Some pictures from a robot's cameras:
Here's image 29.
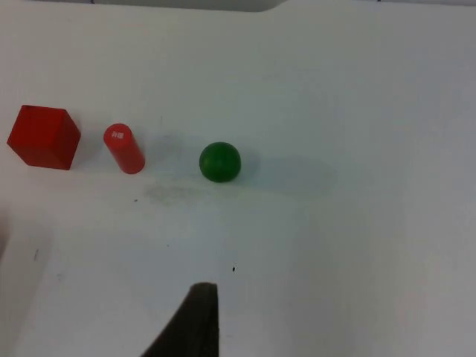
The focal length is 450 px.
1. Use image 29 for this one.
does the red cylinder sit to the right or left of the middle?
left
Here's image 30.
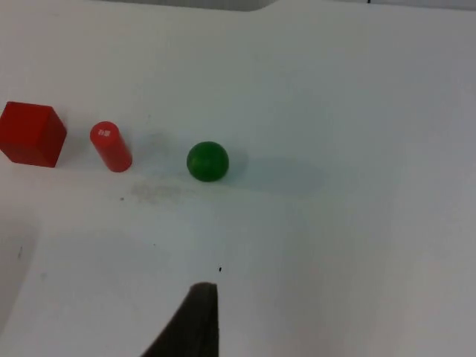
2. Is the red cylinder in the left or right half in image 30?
left
